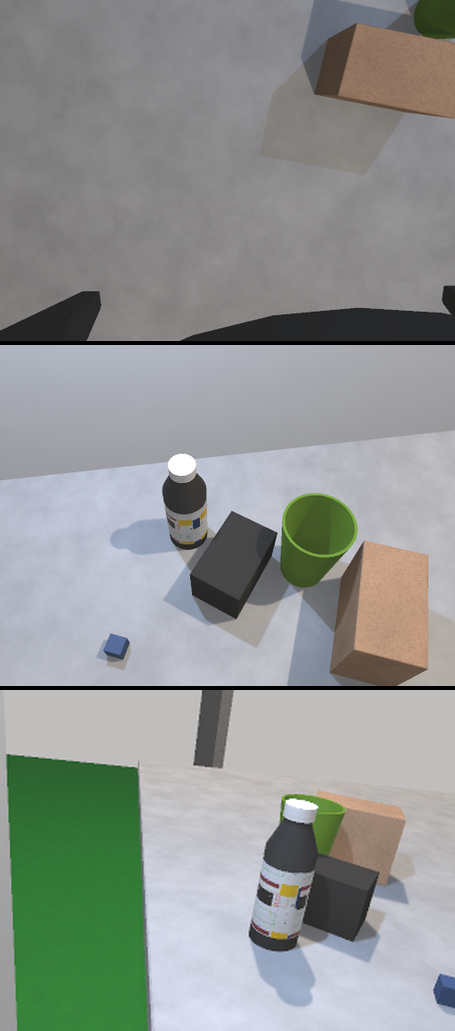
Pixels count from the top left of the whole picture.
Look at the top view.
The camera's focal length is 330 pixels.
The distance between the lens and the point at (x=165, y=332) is 51 centimetres.
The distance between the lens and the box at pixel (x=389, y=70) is 32 centimetres.
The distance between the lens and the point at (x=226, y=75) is 42 centimetres.
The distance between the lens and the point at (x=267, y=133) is 44 centimetres.
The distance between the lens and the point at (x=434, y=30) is 37 centimetres.
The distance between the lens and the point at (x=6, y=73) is 42 centimetres.
